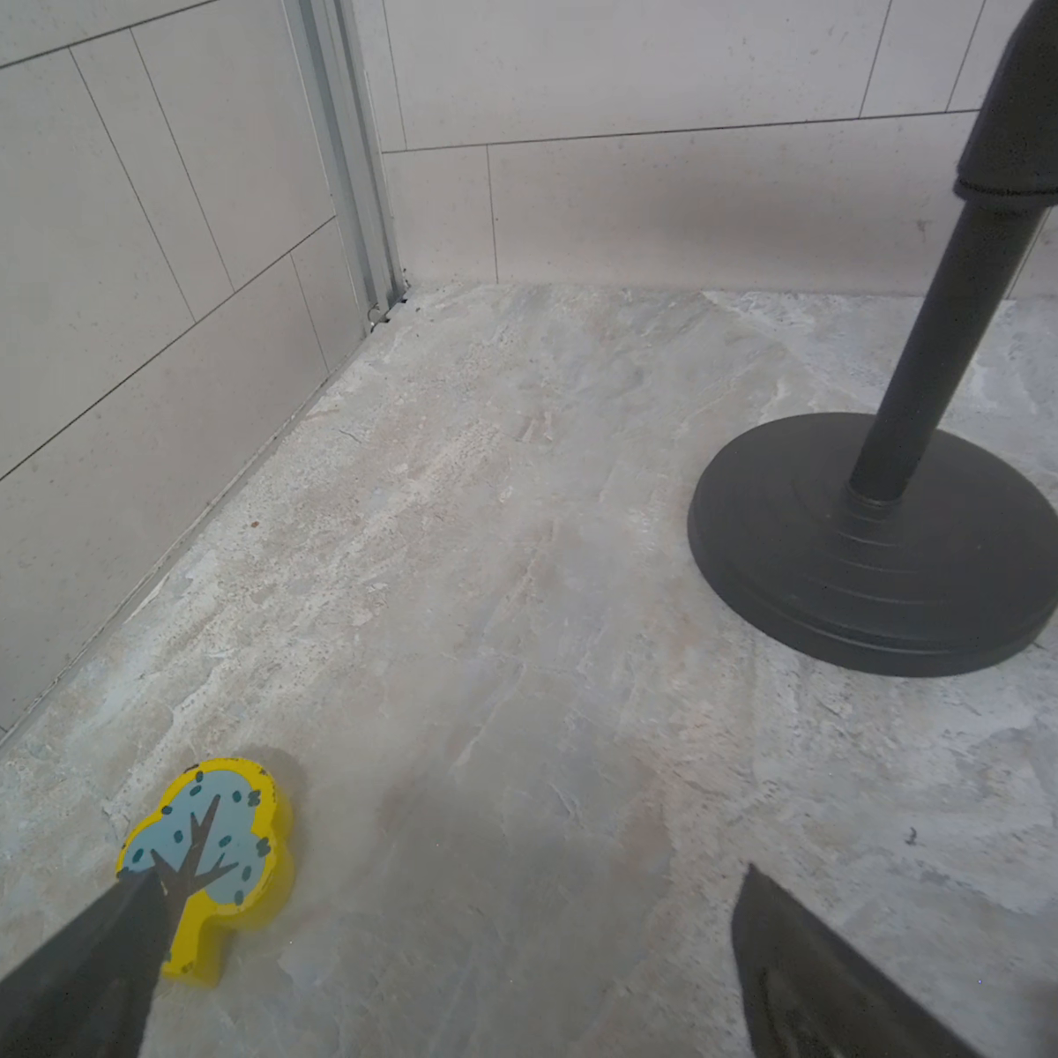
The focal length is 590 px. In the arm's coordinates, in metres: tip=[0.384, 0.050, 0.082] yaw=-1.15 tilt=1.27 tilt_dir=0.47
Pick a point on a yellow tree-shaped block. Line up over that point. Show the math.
Yellow tree-shaped block: at (216, 831)
Spot straight below the gripper: (492, 997)
Error right in the image ≈ -0.079 m
Error up in the image ≈ 0.037 m
Image right, in the arm's axes = (cos(yaw), sin(yaw)) = (cos(-1.15), sin(-1.15)) = (0.408, -0.913)
Image up, in the arm's axes = (-sin(yaw), cos(yaw)) = (0.913, 0.408)
Move = error right × image right + error up × image up = -0.079 × (0.408, -0.913) + 0.037 × (0.913, 0.408) = (0.002, 0.087) m
New position = tip + move = (0.384, 0.050) + (0.002, 0.087) = (0.386, 0.137) m
Length of the move = √(0.002² + 0.087²) = 0.087 m
Lined up before moving (within 0.02 m)? 0.087 ≥ 0.02, so no
